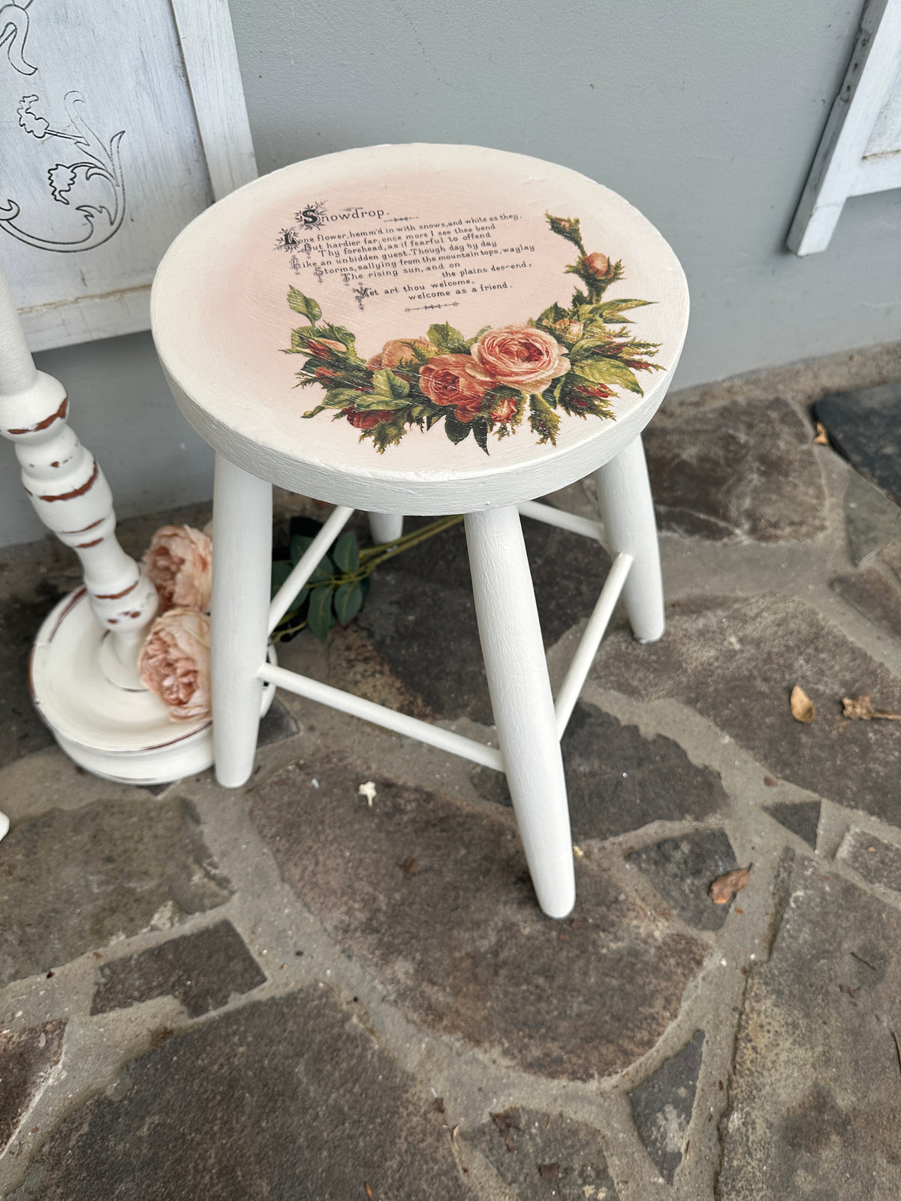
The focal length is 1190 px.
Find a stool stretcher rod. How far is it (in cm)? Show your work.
Pixel: (382, 716)
Endpoints: (260, 670), (502, 762)
Span in pixels = √((502 − 260)² + (762 − 670)²) = 259 px
True span ≈ 17.6 cm
Distance = focal length × true span ÷ span in pixels = 1190 × 17.6 ÷ 259 = 80.9 cm
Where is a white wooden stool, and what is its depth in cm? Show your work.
Pixel: (429, 410)
Endpoints: (381, 152), (543, 908)
Span in pixels = √((543 − 381)² + (908 − 152)²) = 773 px
True span ≈ 45.1 cm
Distance = focal length × true span ÷ span in pixels = 1190 × 45.1 ÷ 773 = 69.4 cm
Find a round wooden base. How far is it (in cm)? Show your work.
Pixel: (108, 708)
Endpoints: (36, 638), (190, 775)
Span in pixels = √((190 − 36)² + (775 − 638)²) = 206 px
True span ≈ 15.7 cm
Distance = focal length × true span ÷ span in pixels = 1190 × 15.7 ÷ 206 = 90.7 cm
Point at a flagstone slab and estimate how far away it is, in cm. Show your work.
Pixel: (476, 925)
Endpoints: (256, 796), (660, 1033)
Span in pixels = √((660 − 256)² + (1033 − 796)²) = 468 px
True span ≈ 33.1 cm
Distance = focal length × true span ÷ span in pixels = 1190 × 33.1 ÷ 468 = 84.2 cm
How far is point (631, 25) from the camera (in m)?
0.879
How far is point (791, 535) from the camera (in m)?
1.091
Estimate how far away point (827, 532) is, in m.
1.093
